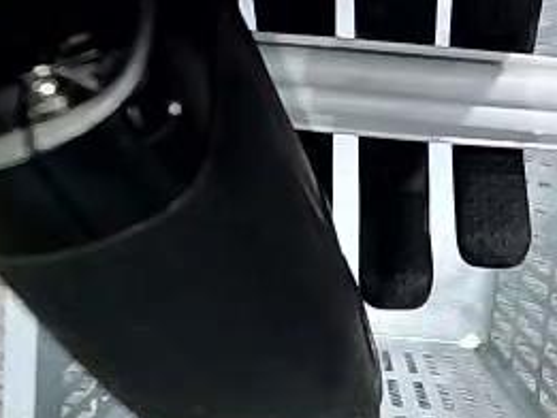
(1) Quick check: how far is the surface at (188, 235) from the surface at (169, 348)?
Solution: 0.7 inches
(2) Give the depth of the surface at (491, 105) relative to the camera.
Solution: 4.0 inches
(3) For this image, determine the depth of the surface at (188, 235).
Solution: 2.6 inches
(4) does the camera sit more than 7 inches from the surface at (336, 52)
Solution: no
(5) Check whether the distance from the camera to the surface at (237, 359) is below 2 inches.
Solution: no
